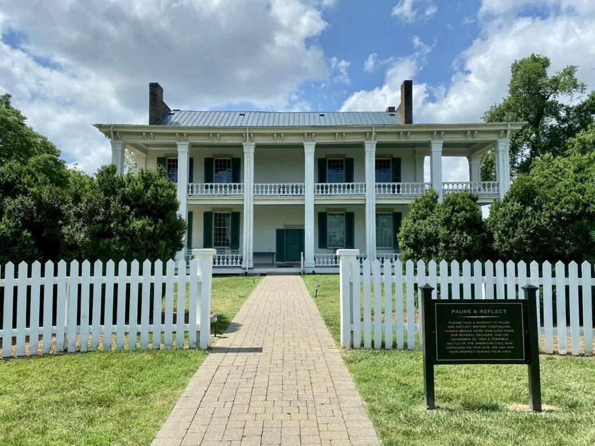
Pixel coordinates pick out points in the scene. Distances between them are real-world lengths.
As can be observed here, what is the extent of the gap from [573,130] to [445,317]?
33.2 metres

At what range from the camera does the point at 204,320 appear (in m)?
5.38

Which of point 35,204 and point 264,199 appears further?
point 264,199

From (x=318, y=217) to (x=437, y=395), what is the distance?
1749 cm

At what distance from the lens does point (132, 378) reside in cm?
419

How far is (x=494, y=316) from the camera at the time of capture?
3482 millimetres

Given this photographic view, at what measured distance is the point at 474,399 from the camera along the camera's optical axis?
3.63 metres

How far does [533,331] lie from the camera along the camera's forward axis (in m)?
3.45

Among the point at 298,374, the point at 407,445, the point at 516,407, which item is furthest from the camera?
the point at 298,374

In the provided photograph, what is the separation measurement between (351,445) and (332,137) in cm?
1771

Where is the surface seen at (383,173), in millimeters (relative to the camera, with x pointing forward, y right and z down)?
(21594, 5174, -2999)

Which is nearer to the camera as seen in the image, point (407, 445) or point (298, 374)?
point (407, 445)

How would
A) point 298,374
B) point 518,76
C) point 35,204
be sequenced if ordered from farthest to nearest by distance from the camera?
point 518,76 → point 35,204 → point 298,374

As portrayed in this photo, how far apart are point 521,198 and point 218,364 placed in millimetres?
6606

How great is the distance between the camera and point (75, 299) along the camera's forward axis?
5.13 m

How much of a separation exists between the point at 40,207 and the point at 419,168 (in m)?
19.4

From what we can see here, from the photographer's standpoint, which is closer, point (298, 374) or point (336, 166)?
point (298, 374)

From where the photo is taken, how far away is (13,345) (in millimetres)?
5625

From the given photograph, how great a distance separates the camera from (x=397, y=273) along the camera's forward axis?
5223mm

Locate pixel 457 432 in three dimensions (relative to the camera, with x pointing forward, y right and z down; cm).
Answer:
(298, 133, 175)

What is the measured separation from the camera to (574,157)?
1788 cm

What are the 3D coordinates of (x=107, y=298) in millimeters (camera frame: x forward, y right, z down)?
(5129, -2720, 1087)

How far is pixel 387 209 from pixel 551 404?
17.8 m
